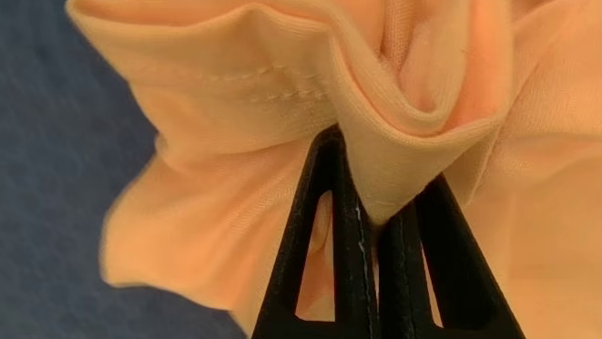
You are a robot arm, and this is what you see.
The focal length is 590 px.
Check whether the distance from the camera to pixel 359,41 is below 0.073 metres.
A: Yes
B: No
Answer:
B
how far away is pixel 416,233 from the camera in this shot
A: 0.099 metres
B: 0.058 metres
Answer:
A
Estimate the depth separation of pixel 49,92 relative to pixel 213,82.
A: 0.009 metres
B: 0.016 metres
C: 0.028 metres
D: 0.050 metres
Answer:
C
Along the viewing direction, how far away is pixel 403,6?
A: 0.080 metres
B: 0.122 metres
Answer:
B
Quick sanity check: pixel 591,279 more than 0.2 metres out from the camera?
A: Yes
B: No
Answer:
B
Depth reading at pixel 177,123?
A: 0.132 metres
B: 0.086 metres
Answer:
A
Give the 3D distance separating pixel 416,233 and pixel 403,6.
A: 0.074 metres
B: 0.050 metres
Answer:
B
